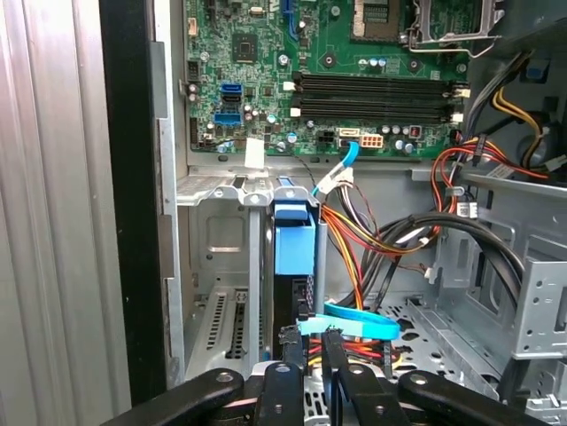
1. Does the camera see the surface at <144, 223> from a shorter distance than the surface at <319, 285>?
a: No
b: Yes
b: Yes
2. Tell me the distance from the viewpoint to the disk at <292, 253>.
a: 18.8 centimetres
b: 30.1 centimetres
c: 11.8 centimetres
a: 18.8 centimetres
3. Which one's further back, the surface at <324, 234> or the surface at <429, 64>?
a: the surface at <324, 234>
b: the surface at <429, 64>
b: the surface at <429, 64>
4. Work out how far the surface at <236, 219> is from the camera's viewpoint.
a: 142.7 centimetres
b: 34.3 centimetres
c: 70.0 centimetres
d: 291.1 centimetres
b: 34.3 centimetres
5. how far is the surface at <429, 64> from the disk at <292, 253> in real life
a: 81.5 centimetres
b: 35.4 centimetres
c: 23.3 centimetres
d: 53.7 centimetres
c: 23.3 centimetres
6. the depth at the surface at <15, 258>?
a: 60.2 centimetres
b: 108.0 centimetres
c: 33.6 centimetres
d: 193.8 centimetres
c: 33.6 centimetres
